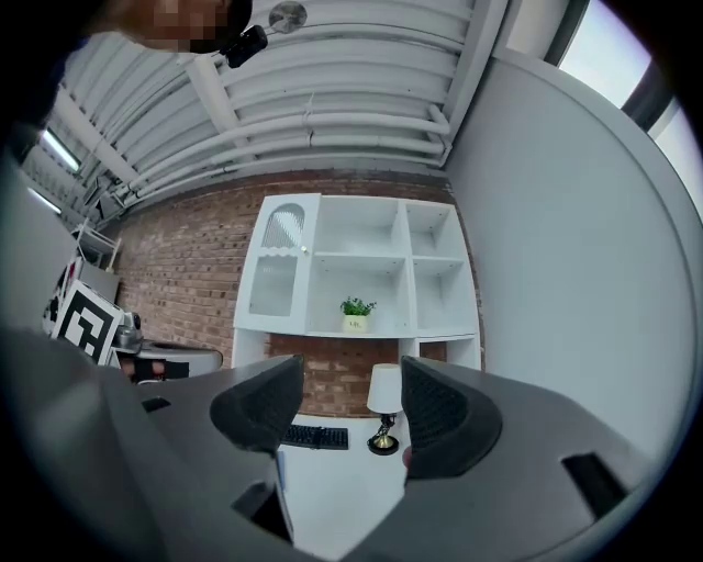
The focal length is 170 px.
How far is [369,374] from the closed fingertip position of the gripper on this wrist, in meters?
0.841

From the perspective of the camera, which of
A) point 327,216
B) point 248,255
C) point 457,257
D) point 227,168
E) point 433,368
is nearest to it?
point 433,368

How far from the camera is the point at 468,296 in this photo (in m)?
0.644

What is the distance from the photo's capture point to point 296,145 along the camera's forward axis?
0.993m

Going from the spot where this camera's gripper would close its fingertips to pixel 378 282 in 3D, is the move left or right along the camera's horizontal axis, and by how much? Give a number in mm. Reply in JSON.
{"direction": "right", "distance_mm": 153}

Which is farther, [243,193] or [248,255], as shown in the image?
[243,193]

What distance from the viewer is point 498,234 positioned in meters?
0.797

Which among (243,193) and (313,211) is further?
(243,193)

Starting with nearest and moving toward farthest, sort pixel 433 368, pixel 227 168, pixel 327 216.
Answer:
pixel 433 368, pixel 327 216, pixel 227 168

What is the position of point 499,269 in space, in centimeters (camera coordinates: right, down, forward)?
(88.2, -5.1, 79.9)

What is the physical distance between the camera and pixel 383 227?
0.983 m

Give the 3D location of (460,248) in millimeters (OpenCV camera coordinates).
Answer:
(521, -140, 703)

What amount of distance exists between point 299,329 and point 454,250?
79.6cm

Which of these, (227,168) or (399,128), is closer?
(399,128)

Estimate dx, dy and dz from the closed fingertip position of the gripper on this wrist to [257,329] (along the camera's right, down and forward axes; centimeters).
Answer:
(-34.3, 14.1, 45.3)

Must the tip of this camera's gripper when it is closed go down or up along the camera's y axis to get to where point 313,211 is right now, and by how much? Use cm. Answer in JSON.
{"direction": "up", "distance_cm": 35.8}

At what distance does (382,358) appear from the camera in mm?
830

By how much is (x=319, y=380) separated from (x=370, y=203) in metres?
0.957

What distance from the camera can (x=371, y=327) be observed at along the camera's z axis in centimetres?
81.6

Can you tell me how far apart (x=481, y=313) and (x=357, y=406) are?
37.67 inches

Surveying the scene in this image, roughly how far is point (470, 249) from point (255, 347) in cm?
148.6

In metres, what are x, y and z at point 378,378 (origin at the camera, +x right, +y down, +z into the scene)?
(0.107, 0.398, 0.597)

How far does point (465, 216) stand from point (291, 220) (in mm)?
1246

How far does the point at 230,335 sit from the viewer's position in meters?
0.844

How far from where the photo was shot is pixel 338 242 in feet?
3.128

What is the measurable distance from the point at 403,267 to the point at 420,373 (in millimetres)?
656

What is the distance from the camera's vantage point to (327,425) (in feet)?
2.127
